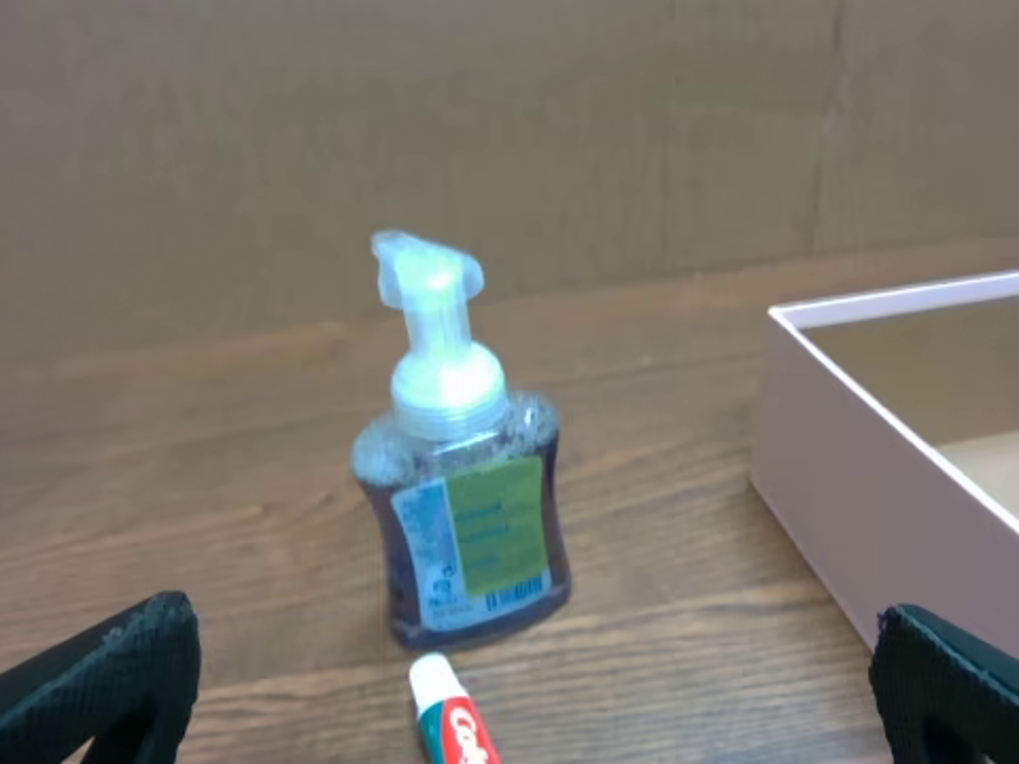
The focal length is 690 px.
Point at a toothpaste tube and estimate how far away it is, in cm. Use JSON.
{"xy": [457, 722], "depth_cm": 24.5}
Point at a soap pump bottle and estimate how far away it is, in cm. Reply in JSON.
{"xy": [451, 457], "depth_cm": 25.2}
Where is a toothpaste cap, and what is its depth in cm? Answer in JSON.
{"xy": [434, 678], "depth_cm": 26.5}
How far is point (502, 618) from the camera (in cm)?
29.6
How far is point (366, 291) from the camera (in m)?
0.603
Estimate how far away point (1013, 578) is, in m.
0.195
